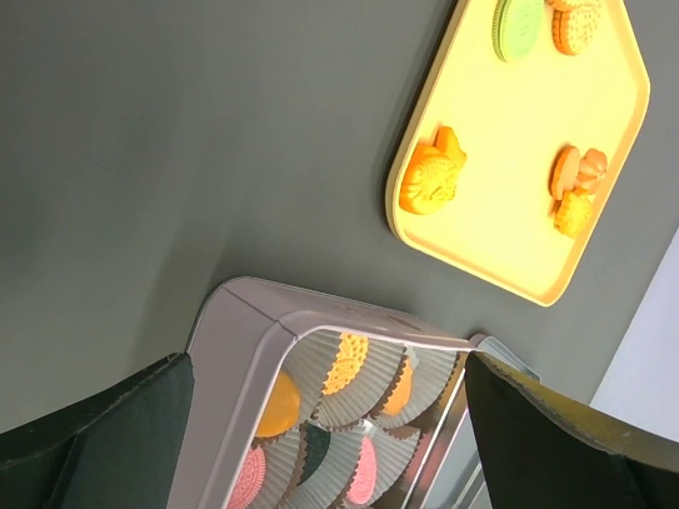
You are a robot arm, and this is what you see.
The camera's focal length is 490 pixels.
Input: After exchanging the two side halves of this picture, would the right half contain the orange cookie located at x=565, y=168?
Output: no
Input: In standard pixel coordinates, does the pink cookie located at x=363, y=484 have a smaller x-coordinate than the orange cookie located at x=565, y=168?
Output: yes
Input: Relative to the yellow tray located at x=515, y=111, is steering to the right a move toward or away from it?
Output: toward
